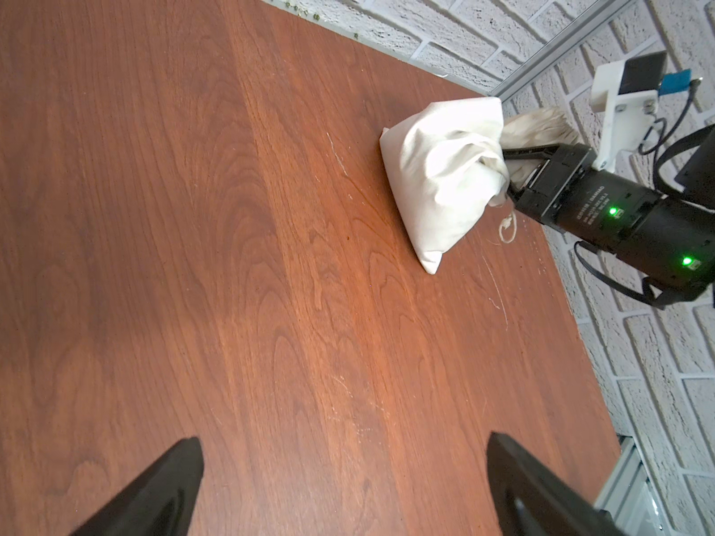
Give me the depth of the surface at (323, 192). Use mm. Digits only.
326
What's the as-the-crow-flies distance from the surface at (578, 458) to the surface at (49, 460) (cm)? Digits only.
62.1
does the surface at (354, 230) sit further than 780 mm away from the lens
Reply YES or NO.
NO.
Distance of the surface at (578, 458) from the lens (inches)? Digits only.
18.4
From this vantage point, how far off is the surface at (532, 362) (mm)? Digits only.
469
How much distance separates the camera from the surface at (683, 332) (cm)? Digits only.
53.3
